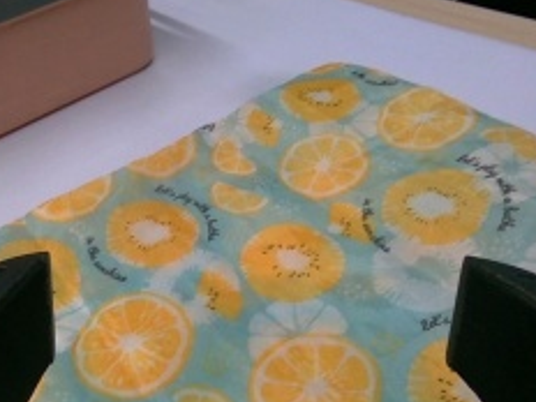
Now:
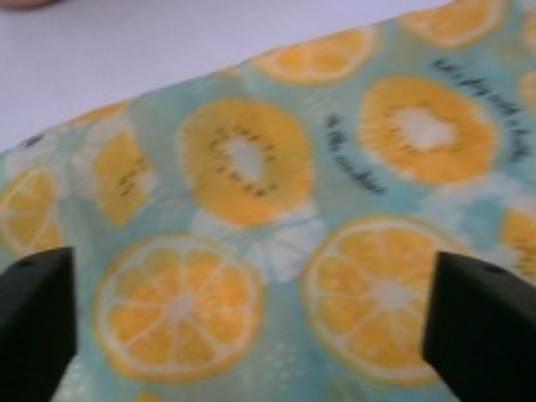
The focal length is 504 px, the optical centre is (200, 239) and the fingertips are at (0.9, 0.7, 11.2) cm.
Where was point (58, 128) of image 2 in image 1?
out of view
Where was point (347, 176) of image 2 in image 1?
[102, 274]
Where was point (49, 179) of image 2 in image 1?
out of view
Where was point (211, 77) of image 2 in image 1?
[3, 229]
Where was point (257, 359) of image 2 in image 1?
out of view
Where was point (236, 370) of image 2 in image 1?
out of view
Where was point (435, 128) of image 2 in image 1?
[157, 230]
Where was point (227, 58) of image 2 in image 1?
[15, 214]
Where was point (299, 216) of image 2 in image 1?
[72, 307]
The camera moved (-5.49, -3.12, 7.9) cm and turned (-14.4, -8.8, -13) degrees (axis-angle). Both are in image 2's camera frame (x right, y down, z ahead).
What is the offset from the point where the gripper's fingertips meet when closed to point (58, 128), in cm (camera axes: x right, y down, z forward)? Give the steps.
Match in image 1: out of view, so can't triangulate
Estimated depth ≈ 16.7 cm
Right of the camera = (x - centre x) * depth / focal length = (58 - 200) * 16.7 / 504 = -4.7 cm
Down from the camera = (y - centre y) * depth / focal length = (128 - 239) * 16.7 / 504 = -3.7 cm
Offset = (right, down, depth) - fingertips = (-4.7, -3.7, 16.7) - (0.9, 0.7, 11.2) = (-5.6, -4.4, 5.5) cm
Between the fingers? no
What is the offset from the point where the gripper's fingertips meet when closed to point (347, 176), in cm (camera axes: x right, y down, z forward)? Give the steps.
Match in image 1: (102, 274)
Lens distortion: small
Without the rotation = (102, 274) rotated by (14.4, 8.8, 13) degrees = (188, 133)
Disparity in x = 188 - 347 = -159 px
Pixels from centre = 188 - 200 = -12 px
Depth = (focal length * move right - pixels from centre * move ahead) / disparity = (504 * (-5.49) - (-12) * 7.9) / (-159) = (-2766.96 - (-94.8)) / (-159) = -2672.16 / (-159) = 16.8 cm
Right of the camera = (x - centre x) * depth / focal length = (347 - 200) * 16.8 / 504 = 4.9 cm
Down from the camera = (y - centre y) * depth / focal length = (176 - 239) * 16.8 / 504 = -2.1 cm
Offset = (right, down, depth) - fingertips = (4.9, -2.1, 16.8) - (0.9, 0.7, 11.2) = (4.0, -2.8, 5.6) cm
Between the fingers? no
